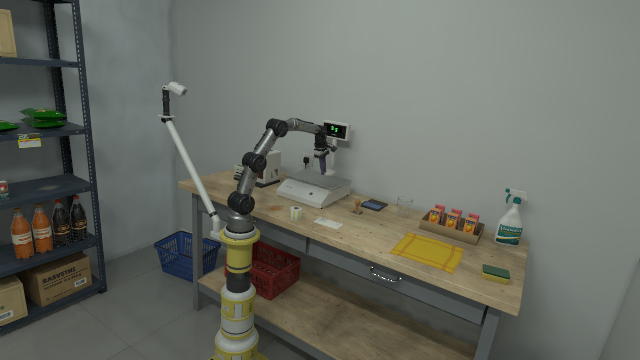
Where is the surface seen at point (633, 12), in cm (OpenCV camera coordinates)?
(121.5, -64.9, 136.8)

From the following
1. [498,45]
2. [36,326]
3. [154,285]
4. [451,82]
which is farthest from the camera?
[154,285]

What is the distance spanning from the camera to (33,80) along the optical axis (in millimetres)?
2127

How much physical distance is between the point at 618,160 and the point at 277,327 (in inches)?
71.13

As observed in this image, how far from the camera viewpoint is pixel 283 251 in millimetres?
2378

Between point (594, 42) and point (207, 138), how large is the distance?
2463 mm

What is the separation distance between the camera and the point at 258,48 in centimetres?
237.4

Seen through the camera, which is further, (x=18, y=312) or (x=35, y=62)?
(x=18, y=312)

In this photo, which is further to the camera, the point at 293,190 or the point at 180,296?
the point at 180,296

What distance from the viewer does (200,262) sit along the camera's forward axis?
2255 mm

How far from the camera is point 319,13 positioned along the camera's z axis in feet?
6.831

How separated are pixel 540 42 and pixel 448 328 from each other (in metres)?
1.560

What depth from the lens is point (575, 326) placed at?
1.691 metres

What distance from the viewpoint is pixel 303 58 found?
2202 millimetres

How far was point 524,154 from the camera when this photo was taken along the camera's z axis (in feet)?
5.451

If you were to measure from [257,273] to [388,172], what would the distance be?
38.89 inches

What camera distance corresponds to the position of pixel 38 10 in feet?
6.789

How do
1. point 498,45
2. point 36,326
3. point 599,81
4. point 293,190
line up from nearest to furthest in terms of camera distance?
point 599,81 → point 498,45 → point 293,190 → point 36,326

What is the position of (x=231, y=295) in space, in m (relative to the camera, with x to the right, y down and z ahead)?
(-0.400, 0.522, 1.594)

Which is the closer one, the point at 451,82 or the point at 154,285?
the point at 451,82

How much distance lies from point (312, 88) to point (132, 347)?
1.848 m

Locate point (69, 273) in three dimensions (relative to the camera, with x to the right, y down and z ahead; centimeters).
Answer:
(-159.9, 59.7, 225.3)

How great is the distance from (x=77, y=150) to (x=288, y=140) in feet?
4.767
